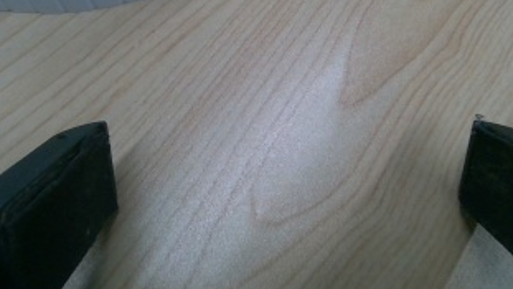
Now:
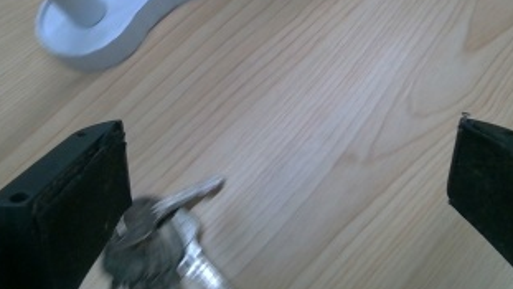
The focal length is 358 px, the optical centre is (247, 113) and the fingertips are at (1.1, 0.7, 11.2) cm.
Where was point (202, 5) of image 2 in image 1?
out of view
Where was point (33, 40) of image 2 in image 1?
out of view
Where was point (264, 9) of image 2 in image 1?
[46, 38]
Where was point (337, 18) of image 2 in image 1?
[153, 55]
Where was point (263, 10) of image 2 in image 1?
[44, 40]
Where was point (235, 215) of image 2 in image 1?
out of view
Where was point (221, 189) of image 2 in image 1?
out of view
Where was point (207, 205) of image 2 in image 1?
out of view
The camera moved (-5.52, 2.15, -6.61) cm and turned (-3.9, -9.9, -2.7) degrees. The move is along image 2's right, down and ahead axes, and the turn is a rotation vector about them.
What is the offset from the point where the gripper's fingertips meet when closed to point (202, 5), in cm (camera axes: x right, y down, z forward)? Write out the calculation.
Match in image 1: out of view, so can't triangulate
Depth by eye ≈ 19.7 cm
Right of the camera = (x - centre x) · depth / focal length = (202 - 247) · 19.7 / 358 = -2.5 cm
Down from the camera = (y - centre y) · depth / focal length = (5 - 113) · 19.7 / 358 = -5.9 cm
Offset = (right, down, depth) - fingertips = (-2.5, -5.9, 19.7) - (1.1, 0.7, 11.2) = (-3.6, -6.6, 8.5) cm
Would closing now pinch that exact spot? no
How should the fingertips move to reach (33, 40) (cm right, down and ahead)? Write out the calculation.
Match in image 1: out of view, so can't triangulate
Depth by eye ≈ 20.4 cm
Right of the camera = (x - centre x) · depth / focal length = (33 - 247) · 20.4 / 358 = -12.2 cm
Down from the camera = (y - centre y) · depth / focal length = (40 - 113) · 20.4 / 358 = -4.2 cm
Offset = (right, down, depth) - fingertips = (-12.2, -4.2, 20.4) - (1.1, 0.7, 11.2) = (-13.3, -4.9, 9.2) cm
Would closing now pinch that exact spot? no
